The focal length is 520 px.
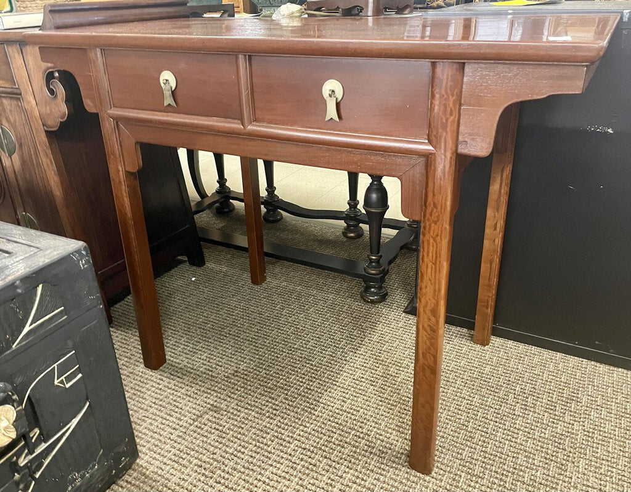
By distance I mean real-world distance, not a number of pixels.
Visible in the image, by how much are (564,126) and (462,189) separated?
0.28 metres

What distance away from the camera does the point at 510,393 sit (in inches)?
48.6

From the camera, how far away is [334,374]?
1315 mm

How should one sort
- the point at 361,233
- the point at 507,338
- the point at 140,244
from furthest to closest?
1. the point at 361,233
2. the point at 507,338
3. the point at 140,244

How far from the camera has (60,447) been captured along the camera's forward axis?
90 centimetres

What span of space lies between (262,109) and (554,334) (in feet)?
3.17

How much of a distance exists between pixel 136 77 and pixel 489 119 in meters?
0.66

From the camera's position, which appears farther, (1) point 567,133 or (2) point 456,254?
(2) point 456,254

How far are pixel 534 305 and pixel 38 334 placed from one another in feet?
3.71

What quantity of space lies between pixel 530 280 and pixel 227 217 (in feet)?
4.60

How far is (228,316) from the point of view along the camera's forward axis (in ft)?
5.17

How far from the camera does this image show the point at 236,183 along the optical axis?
2.83 m

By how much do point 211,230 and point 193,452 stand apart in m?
1.07

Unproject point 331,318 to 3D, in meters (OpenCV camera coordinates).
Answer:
(0.05, 0.22, 1.55)

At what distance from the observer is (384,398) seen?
1229mm

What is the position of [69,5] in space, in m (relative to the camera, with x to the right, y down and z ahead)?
(-0.52, -0.51, 1.11)

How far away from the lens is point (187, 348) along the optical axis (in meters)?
1.43

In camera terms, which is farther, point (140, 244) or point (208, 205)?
point (208, 205)

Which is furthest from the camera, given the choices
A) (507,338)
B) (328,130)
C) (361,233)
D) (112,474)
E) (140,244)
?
(361,233)

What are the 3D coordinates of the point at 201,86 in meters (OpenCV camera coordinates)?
(-0.20, -0.29, 0.94)

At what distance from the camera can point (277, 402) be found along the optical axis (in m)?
1.23

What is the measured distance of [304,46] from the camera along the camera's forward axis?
78 cm

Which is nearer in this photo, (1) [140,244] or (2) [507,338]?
(1) [140,244]
